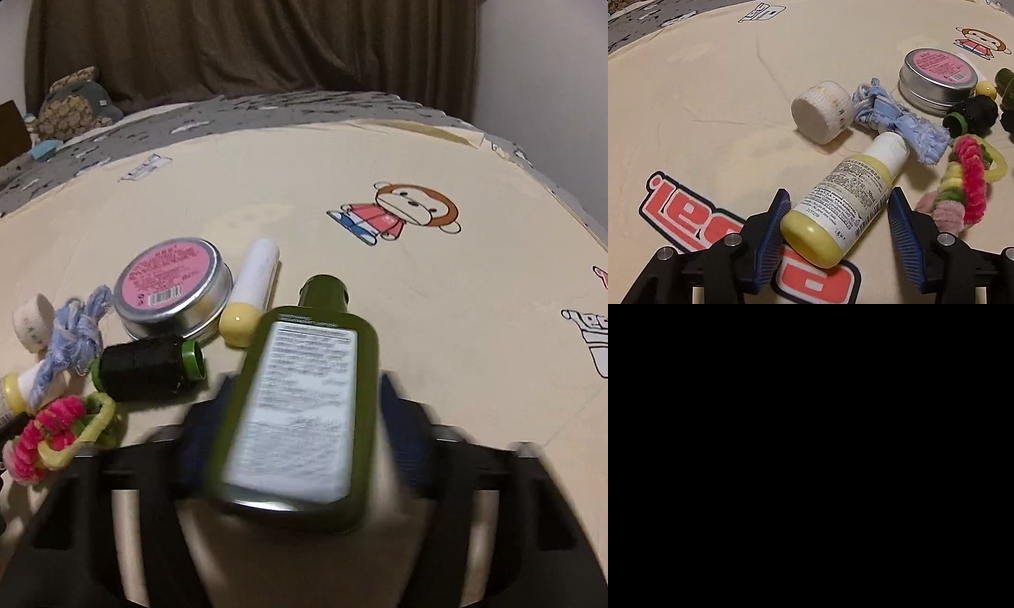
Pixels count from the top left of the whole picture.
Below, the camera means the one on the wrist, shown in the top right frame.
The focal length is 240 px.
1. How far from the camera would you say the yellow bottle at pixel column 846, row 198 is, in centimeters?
9.8 cm
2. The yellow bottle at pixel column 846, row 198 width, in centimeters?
2.8 cm
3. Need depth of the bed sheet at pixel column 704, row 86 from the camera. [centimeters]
20.2 cm
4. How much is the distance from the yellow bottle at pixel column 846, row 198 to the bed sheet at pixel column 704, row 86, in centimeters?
18.5 cm
